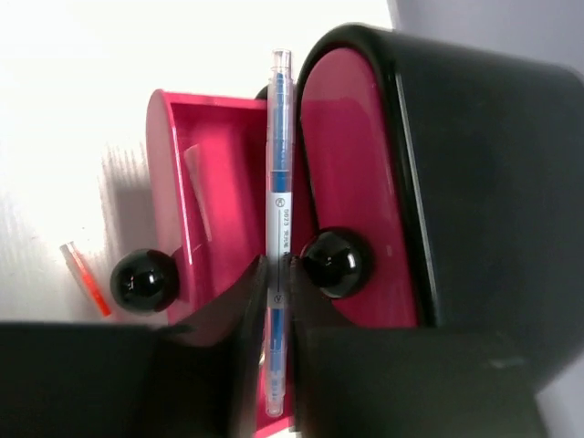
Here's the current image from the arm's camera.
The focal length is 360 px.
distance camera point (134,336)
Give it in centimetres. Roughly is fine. 3 centimetres
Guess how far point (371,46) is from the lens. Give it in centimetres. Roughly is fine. 14 centimetres
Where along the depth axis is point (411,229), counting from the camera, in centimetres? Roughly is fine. 13 centimetres
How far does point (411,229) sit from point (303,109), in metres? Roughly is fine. 0.08 metres
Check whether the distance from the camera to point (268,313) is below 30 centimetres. Yes
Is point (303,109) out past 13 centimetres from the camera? Yes
